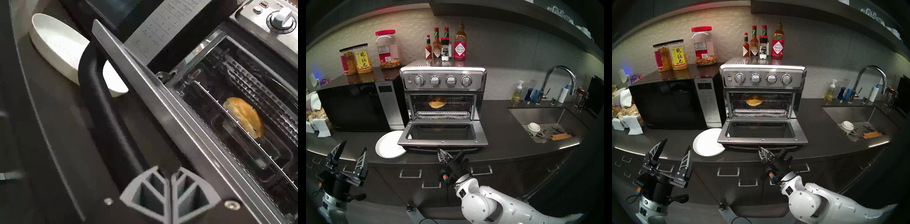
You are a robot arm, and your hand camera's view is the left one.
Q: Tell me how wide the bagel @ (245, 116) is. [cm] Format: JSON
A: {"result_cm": 3.9}
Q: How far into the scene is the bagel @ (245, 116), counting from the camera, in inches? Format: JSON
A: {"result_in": 12.7}
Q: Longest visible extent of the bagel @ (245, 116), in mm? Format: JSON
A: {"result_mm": 97}
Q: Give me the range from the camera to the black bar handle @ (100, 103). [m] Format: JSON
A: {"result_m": 0.167}
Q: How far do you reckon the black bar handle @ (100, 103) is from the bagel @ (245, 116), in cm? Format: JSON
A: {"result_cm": 26.1}
